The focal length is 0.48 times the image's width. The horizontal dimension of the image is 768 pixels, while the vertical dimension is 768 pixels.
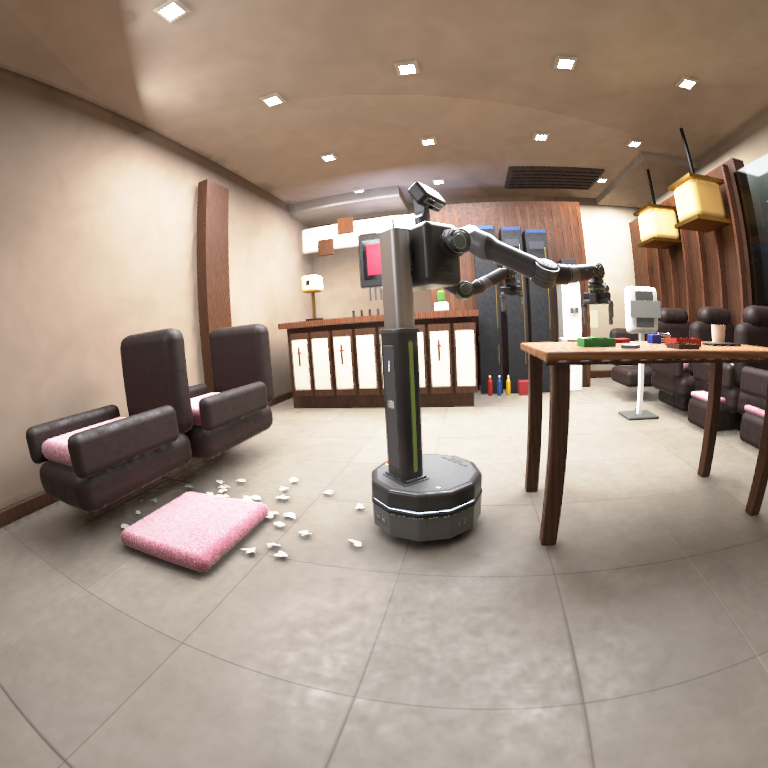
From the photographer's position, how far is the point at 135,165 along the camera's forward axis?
93.05 inches

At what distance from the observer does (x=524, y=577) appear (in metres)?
1.18

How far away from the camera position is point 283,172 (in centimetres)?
411.2

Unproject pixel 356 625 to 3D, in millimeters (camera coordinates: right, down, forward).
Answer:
(-90, 786, 1021)

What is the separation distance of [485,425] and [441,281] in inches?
84.04

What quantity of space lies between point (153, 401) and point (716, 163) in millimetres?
6107

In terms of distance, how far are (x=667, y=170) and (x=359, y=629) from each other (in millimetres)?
5678

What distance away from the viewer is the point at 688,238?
10.293 feet

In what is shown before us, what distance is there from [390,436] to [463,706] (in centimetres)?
110.4

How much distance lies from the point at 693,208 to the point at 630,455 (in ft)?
8.22

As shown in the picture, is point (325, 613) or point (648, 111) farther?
point (648, 111)

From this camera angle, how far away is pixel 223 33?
4.941 ft

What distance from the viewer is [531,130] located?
314.5 cm

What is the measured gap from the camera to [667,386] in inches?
119.31

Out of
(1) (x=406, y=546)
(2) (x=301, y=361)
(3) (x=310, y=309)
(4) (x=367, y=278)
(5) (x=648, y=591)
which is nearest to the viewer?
(5) (x=648, y=591)

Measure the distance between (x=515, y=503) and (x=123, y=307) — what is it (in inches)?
125.83

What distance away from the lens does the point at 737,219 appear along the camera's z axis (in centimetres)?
211.4

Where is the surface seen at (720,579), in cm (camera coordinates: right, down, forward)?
(125.9, 73.2, 82.4)

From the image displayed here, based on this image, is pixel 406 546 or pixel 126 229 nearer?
pixel 406 546

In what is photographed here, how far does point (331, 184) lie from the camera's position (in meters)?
4.73

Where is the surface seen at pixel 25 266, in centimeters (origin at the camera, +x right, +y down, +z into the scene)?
(-239.4, -78.5, 153.5)

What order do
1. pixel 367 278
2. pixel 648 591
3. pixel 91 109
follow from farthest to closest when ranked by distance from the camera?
1. pixel 367 278
2. pixel 91 109
3. pixel 648 591

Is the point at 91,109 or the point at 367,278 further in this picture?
the point at 367,278
